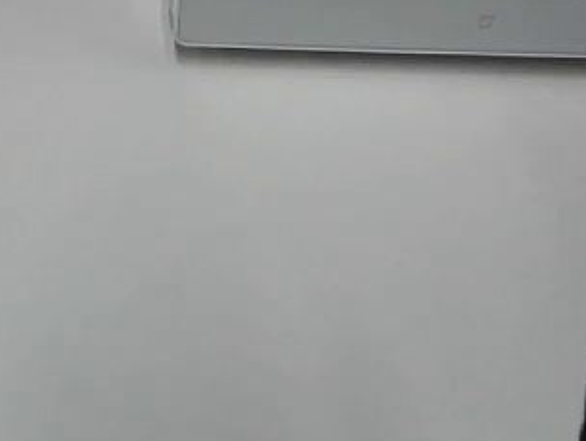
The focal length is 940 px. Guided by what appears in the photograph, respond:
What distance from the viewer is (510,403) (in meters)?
0.403

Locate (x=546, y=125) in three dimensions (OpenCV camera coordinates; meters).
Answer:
(0.132, -0.050, 0.508)

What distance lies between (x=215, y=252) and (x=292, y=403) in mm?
81

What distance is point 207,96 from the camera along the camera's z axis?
49.4 cm

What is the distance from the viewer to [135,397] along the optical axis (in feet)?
1.259

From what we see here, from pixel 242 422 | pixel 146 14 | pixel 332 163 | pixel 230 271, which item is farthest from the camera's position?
pixel 146 14

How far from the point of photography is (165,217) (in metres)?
0.442

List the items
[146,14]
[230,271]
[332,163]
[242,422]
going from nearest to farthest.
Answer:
[242,422], [230,271], [332,163], [146,14]

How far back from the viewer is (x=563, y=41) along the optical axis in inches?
20.17

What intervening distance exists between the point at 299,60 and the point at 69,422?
0.788ft

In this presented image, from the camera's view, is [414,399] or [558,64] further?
[558,64]

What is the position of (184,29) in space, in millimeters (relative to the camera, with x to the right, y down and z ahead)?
(-55, -98, 478)

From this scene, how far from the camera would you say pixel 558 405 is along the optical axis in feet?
1.331

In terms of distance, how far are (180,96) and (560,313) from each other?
0.213 metres

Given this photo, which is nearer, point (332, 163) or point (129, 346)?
point (129, 346)

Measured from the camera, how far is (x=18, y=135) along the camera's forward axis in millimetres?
463

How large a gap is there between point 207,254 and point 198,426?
84mm

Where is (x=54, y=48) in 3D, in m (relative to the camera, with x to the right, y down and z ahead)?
(-0.130, -0.094, 0.505)

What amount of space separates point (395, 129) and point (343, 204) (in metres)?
0.060

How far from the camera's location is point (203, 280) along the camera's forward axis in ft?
1.386

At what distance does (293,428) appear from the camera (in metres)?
0.385

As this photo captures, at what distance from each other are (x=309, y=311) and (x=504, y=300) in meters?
0.088

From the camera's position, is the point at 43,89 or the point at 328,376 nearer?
the point at 328,376
